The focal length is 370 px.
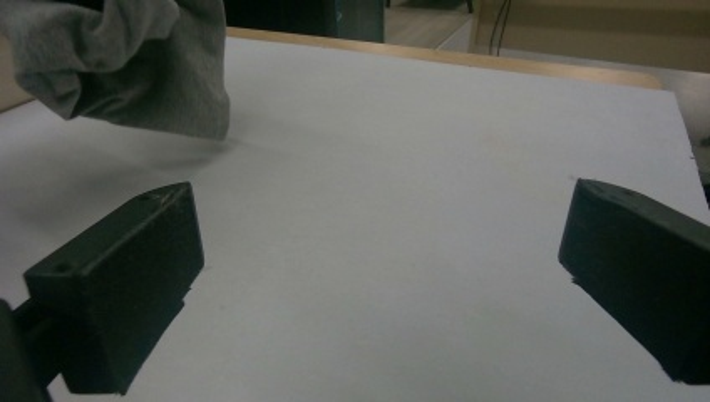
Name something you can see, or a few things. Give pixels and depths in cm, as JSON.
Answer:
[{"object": "sock", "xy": [134, 71], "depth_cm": 24.9}]

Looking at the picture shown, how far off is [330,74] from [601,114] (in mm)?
286

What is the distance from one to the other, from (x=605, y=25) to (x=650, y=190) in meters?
1.361

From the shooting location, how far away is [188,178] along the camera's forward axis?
0.951 feet

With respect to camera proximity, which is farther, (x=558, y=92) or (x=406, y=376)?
(x=558, y=92)

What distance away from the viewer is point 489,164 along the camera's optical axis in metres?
0.281

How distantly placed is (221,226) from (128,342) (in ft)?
0.617

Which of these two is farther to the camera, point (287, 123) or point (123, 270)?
point (287, 123)

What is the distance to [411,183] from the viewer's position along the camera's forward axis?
0.269 metres

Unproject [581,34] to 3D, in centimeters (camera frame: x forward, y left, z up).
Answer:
(130.8, -82.4, 60.3)

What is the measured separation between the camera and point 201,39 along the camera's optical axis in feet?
0.877

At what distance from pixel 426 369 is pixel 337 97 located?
0.293 m

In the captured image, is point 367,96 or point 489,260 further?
point 367,96

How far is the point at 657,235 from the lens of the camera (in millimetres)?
60

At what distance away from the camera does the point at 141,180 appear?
0.291 metres

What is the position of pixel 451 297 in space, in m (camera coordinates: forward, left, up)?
(0.193, -0.051, -0.051)

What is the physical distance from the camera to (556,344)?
169 mm

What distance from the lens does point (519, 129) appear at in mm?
316
